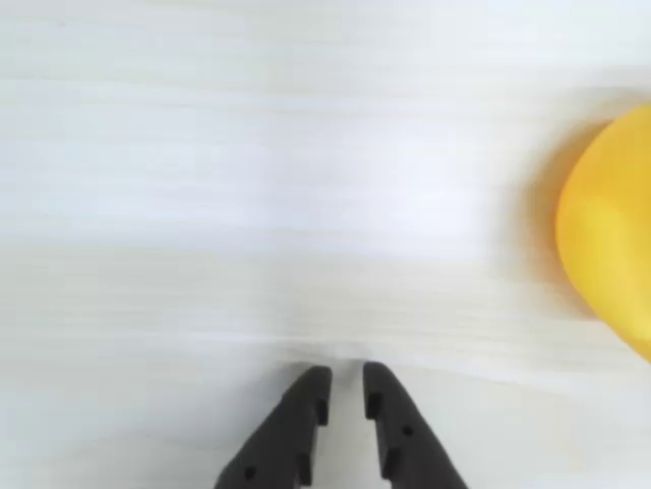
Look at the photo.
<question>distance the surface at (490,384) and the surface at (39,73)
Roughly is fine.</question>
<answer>approximately 8 inches</answer>
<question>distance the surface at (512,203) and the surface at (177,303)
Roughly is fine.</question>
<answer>approximately 5 inches</answer>
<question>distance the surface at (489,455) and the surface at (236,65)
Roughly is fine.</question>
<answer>approximately 7 inches</answer>
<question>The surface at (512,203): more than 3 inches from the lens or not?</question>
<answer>yes</answer>
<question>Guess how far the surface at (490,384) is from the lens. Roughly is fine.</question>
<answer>approximately 5 inches</answer>
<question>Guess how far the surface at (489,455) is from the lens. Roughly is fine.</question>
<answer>approximately 5 inches</answer>
